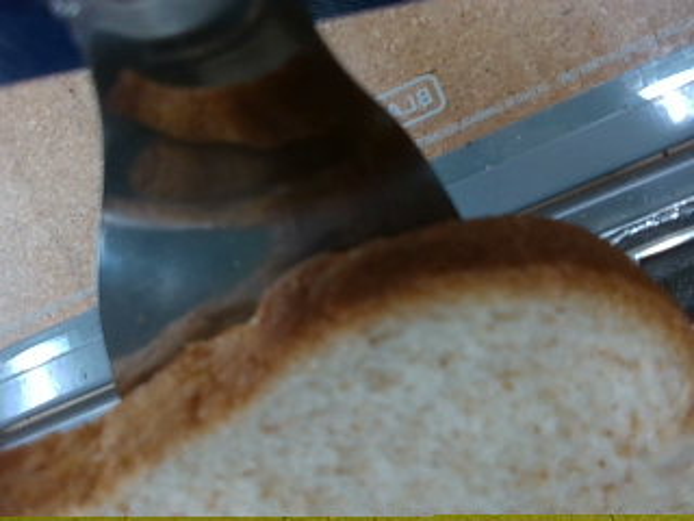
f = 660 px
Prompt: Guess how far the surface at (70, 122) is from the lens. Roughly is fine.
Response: 26 cm

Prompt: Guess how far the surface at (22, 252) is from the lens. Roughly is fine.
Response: 27 cm

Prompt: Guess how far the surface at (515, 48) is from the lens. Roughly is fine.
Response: 24 cm

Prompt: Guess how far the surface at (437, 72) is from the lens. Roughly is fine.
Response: 24 cm

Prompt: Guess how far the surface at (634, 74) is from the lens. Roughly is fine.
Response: 17 cm

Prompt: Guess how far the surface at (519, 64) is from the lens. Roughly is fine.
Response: 24 cm

